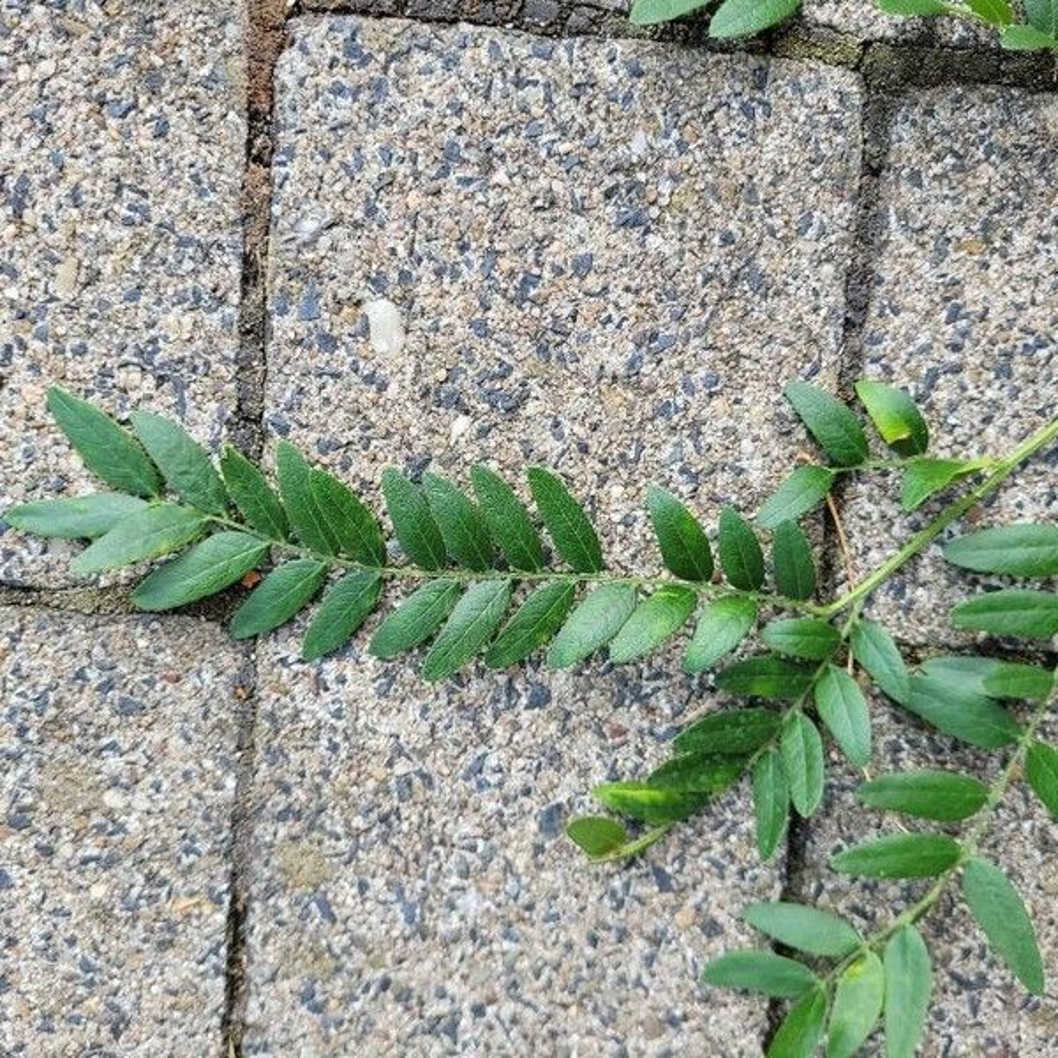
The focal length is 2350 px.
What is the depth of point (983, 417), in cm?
43.0
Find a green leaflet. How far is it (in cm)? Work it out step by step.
Pixel: (201, 572)
Edges: (133, 602), (265, 542)
Size in the image = sqrt((265 - 133)**2 + (602 - 542)**2) = 145 px
True size ~ 2.6 cm
Distance = focal length * true size / size in the image = 2350 * 2.6 / 145 = 42.1 cm
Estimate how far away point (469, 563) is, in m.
0.423
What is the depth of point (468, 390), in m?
0.434
